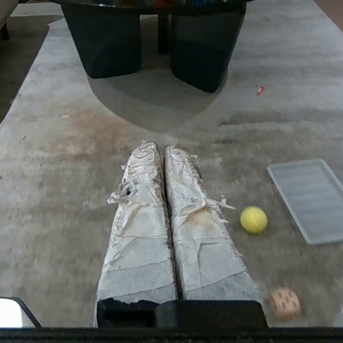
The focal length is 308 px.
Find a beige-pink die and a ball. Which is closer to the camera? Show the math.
Beige-pink die: at (285, 303), depth ≈ 64.4 cm
Ball: at (253, 219), depth ≈ 77.7 cm
Depths: 64.4 < 77.7
Closer to the camera: beige-pink die
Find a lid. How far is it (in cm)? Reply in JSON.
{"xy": [319, 200], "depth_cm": 86.2}
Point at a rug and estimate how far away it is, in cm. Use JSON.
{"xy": [70, 216], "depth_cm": 87.6}
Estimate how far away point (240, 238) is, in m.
0.80
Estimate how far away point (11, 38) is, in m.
1.65
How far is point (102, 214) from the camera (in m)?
0.88
